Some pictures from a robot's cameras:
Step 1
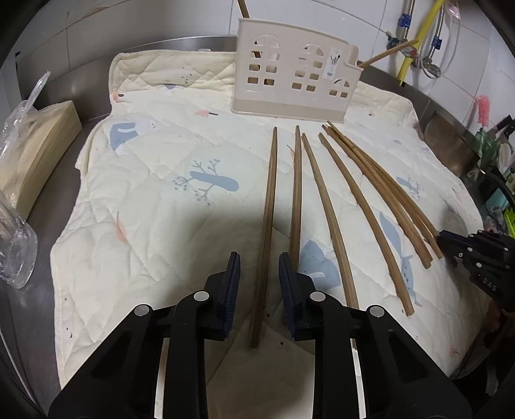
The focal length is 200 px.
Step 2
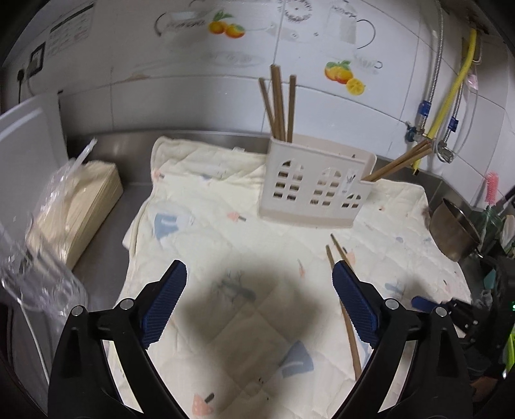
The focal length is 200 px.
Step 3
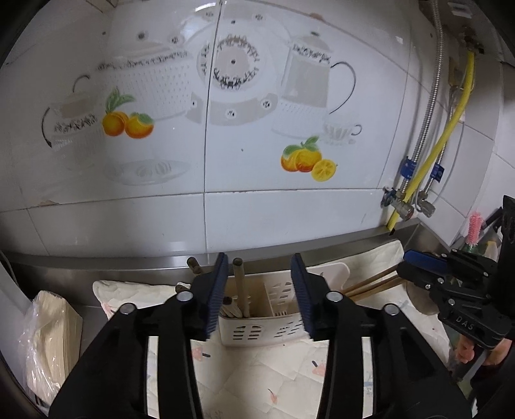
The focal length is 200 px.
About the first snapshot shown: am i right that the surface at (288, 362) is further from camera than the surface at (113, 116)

nope

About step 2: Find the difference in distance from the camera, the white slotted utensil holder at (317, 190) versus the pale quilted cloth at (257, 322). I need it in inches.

It's 3.9 inches deeper.

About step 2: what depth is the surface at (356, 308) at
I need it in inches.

It's 3.0 inches away.

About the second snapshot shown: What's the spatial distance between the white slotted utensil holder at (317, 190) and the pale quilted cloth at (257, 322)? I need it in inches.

That's roughly 8.3 inches.

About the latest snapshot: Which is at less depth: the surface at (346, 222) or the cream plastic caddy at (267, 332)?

The cream plastic caddy at (267, 332) is the nearer one.

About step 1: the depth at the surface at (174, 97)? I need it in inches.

Looks like 10.2 inches.

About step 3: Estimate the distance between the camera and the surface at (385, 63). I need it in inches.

The depth is 8.1 inches.

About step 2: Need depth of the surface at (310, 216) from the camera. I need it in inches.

Depth: 13.3 inches.

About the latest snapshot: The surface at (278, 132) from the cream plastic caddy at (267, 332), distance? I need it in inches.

Looks like 10.4 inches.

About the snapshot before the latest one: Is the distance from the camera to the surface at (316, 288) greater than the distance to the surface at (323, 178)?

nope

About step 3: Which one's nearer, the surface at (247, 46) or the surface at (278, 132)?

The surface at (247, 46).

